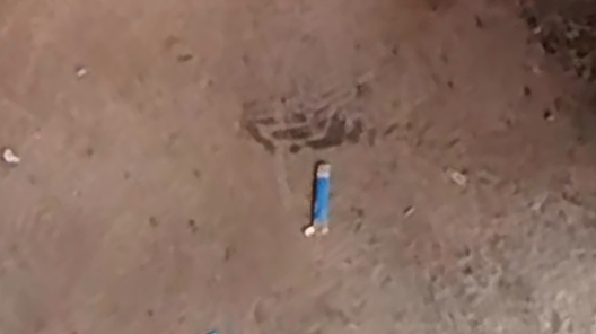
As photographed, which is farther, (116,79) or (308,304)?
(116,79)

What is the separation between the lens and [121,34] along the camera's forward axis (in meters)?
0.586

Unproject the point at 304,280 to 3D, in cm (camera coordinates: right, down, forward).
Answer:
(0.4, 6.5, 51.0)

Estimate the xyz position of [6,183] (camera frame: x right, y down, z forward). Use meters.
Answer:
(-0.179, 0.010, 0.545)

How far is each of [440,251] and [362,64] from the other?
0.132 meters

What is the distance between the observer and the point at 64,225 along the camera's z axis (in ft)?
1.747

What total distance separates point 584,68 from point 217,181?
23.9 cm

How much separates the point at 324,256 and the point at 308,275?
1.5cm

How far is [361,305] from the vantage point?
502 mm

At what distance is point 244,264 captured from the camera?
51.5 centimetres

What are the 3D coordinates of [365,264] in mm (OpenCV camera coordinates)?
(39, 56, 512)

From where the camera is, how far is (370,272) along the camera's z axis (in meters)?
0.510

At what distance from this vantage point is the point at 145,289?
514 millimetres

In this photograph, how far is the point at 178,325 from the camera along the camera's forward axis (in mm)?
504

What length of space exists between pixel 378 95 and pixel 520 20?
106 mm

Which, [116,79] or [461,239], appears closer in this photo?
[461,239]

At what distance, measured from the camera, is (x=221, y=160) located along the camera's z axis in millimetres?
544

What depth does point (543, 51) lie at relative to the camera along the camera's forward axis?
562mm

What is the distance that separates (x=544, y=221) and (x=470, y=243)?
4.5 cm

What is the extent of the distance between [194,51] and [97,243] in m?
0.141
